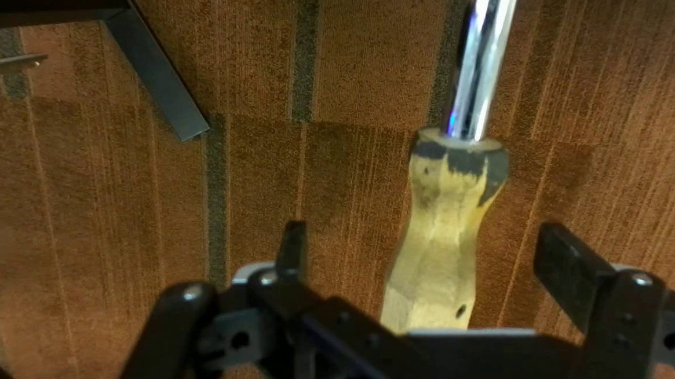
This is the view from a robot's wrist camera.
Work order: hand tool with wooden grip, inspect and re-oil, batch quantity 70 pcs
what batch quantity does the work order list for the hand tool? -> The work order lists 70 pcs.
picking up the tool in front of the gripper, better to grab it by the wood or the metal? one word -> Wood
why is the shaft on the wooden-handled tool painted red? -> It isn't red, the shaft is shiny silver metal.
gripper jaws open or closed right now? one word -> Open
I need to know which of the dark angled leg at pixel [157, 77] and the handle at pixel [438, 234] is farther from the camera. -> the dark angled leg
